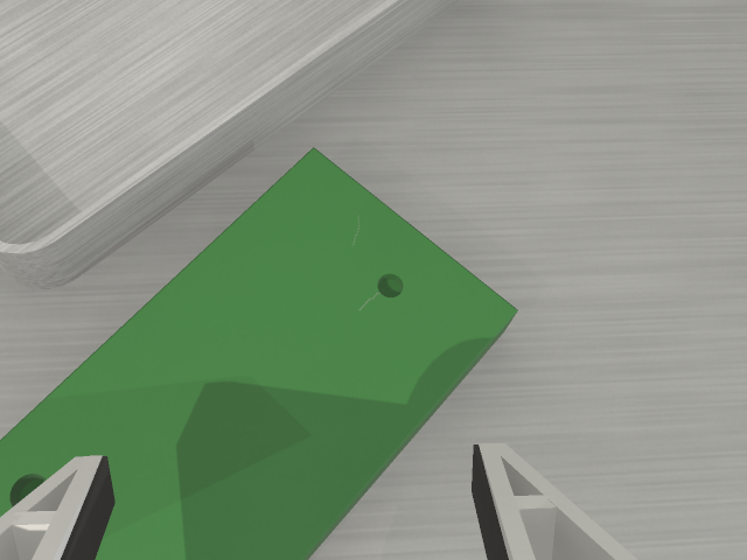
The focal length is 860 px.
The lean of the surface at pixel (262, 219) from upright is 90°.
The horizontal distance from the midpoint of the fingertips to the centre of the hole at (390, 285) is 2.1 inches.
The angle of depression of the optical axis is 67°.
